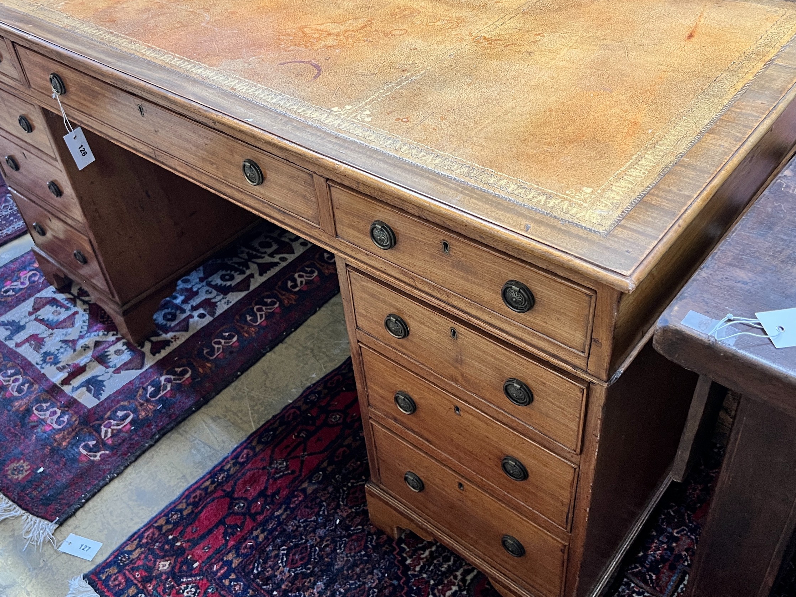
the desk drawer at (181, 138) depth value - 1.57 m
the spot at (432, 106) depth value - 1.36 m
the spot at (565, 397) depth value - 1.30 m
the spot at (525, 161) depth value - 1.25 m
